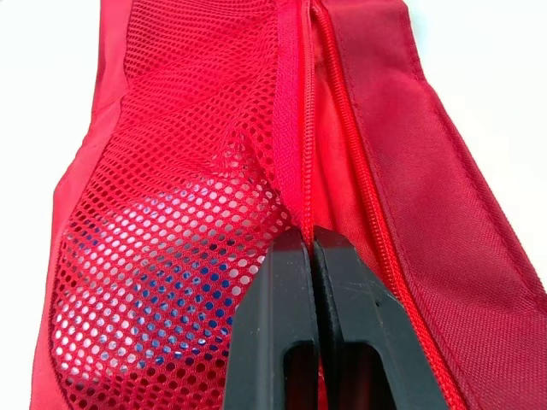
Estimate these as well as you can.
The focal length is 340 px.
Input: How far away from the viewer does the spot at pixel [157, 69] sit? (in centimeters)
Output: 16.3 cm.
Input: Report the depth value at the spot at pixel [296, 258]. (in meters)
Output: 0.073 m.
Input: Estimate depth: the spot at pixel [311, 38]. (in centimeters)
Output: 12.5 cm.
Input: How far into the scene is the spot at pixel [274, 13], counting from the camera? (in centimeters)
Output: 14.3 cm.
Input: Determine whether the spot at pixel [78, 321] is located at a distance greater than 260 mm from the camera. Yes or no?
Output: No.
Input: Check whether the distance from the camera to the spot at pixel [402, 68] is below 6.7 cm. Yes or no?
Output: No.
